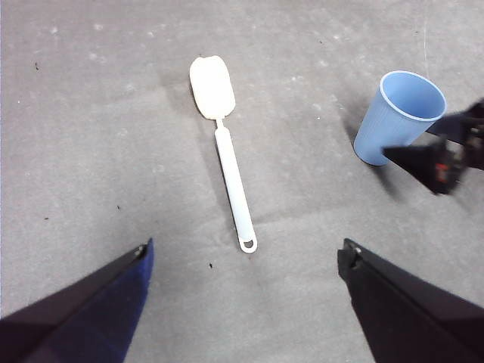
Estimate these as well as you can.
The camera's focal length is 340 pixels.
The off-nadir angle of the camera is 34 degrees.
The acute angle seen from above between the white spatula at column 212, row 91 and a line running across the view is 72 degrees.
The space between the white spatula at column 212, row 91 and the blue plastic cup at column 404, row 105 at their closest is 15.7 centimetres.
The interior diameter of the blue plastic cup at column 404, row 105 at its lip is 7.3 centimetres.
